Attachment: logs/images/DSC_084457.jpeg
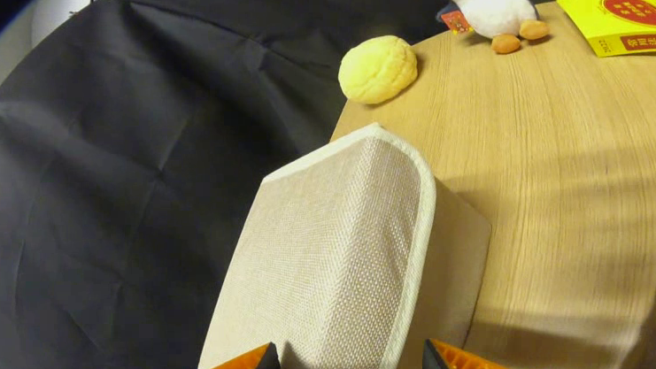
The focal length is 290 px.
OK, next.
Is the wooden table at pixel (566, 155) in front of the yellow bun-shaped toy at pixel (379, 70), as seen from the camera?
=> yes
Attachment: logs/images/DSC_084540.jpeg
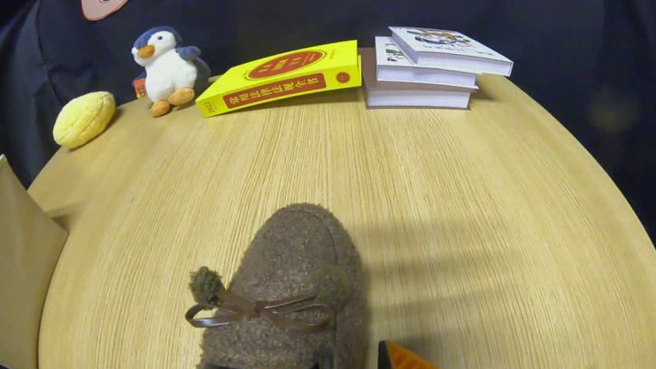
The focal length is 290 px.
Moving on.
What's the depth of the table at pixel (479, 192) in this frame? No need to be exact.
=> 0.26 m
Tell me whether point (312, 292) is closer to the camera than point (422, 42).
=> yes
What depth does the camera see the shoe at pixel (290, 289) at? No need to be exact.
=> 0.13 m
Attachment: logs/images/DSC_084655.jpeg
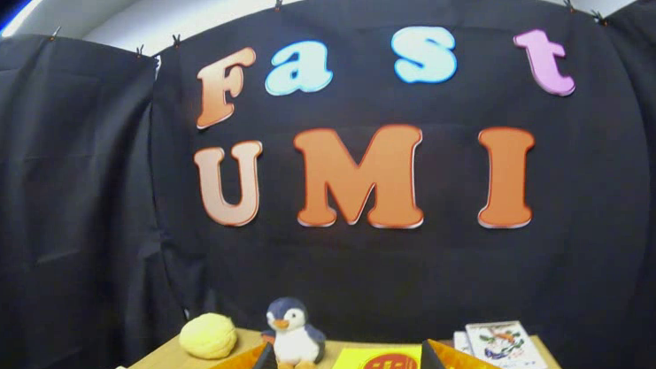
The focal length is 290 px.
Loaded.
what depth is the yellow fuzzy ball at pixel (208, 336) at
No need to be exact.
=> 0.62 m
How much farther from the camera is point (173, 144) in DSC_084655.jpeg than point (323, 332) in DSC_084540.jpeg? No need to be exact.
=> 0.99 m
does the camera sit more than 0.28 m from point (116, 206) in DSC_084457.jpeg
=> yes
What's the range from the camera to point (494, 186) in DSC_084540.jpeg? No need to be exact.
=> 0.26 m
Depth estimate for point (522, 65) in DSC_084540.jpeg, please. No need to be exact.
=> 0.56 m
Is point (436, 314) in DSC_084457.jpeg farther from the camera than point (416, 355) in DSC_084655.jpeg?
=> no
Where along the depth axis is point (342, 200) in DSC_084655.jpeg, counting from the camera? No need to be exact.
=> 0.82 m
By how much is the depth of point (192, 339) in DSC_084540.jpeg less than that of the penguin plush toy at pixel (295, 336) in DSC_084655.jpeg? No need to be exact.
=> 0.43 m
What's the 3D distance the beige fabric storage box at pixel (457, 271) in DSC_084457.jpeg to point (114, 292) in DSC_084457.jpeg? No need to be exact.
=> 0.85 m
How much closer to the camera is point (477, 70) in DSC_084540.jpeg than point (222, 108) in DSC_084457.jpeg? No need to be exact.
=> 0.55 m
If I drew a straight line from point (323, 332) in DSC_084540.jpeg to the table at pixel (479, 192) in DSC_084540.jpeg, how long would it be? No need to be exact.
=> 0.22 m
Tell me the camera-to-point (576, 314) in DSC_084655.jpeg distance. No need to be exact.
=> 0.54 m
